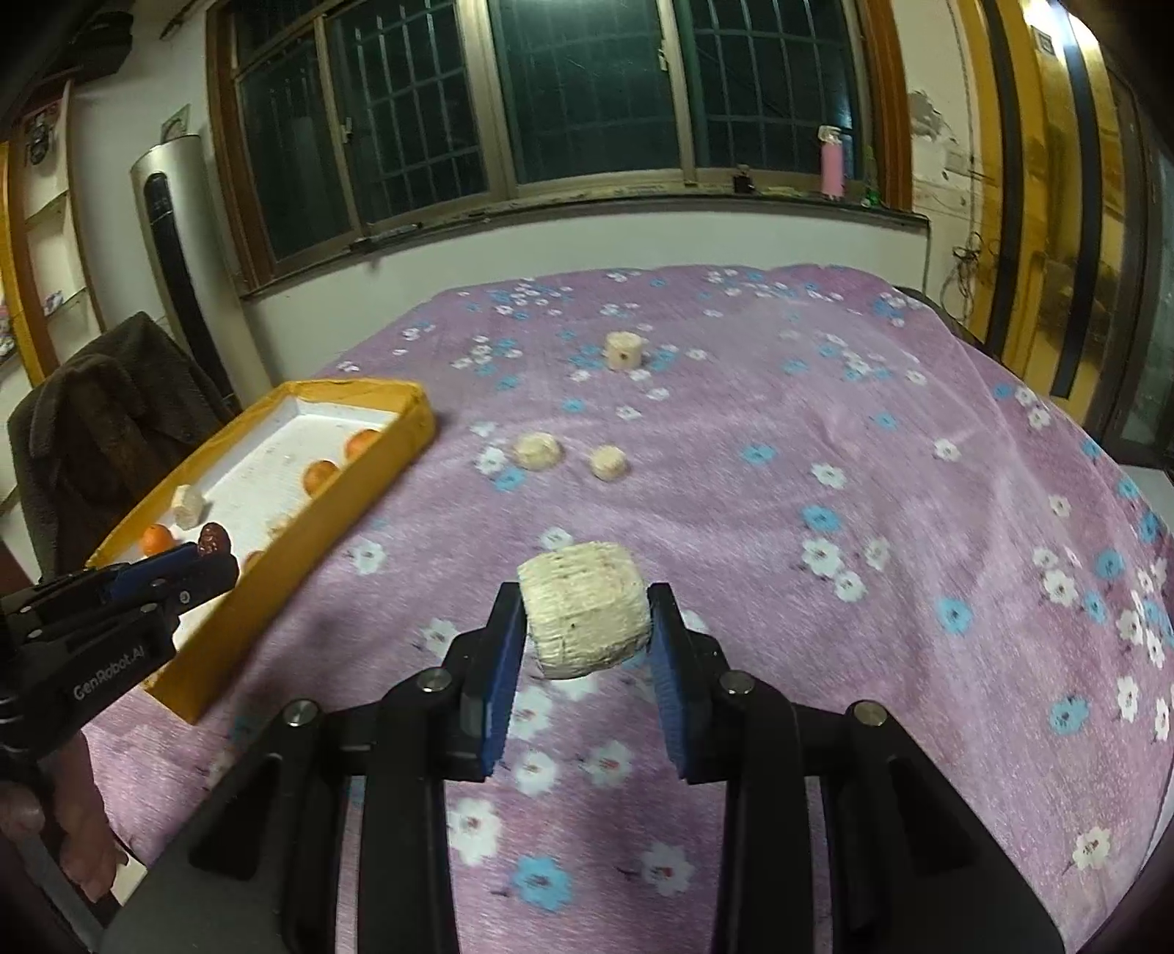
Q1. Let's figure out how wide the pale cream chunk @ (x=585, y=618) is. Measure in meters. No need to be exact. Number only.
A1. 0.03

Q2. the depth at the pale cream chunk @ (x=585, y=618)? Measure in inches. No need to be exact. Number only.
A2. 4

